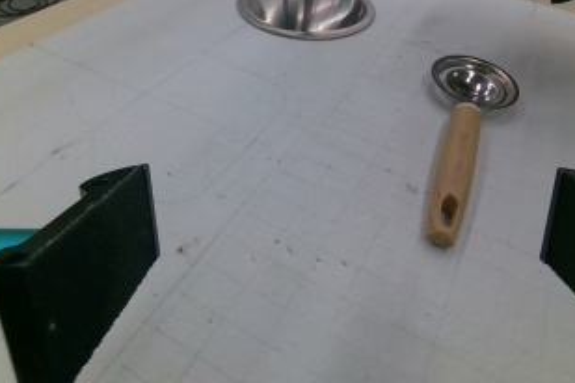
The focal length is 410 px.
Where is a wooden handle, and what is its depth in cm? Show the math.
Pixel: (454, 166)
Edge pixels: (437, 171), (471, 178)
Apparent size = √((471 - 437)² + (178 - 171)²) = 35 px
Real size ≈ 2.2 cm
Distance = focal length × real size / apparent size = 410 × 2.2 / 35 = 25.8 cm
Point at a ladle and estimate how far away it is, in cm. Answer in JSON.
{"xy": [475, 80], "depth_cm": 34.4}
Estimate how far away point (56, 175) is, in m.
0.249
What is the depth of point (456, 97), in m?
0.324
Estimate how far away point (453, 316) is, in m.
0.205
